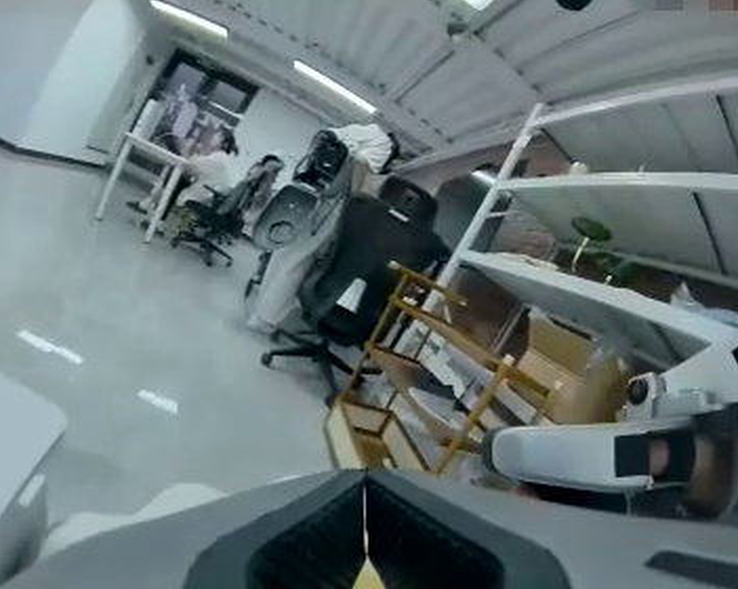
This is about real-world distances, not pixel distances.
From pixel (604,144) to pixel (190,211) it is 325 cm.
The distance from the camera to pixel (604,144) comes out to 134 cm.
The additional distance from the camera to pixel (354,17), beyond pixel (520,289), is 119 cm.
Looking through the camera, pixel (190,211) is about 278 cm away.
Along the camera's viewing axis, pixel (646,259) is 123 cm out.
